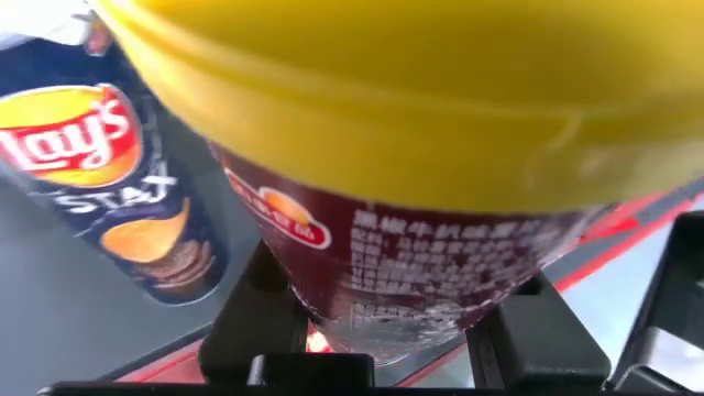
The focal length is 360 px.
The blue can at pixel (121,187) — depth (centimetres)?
15.0
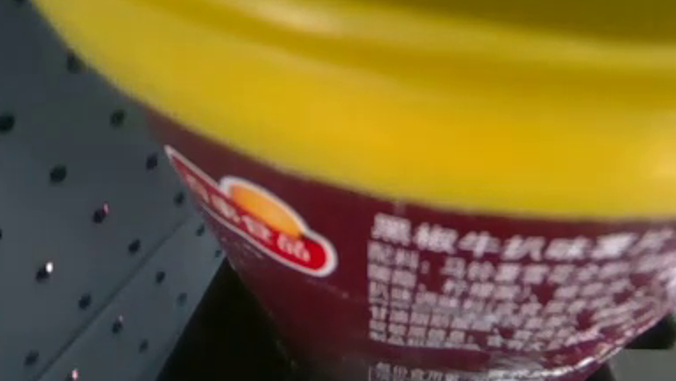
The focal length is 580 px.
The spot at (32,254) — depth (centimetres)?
18.4
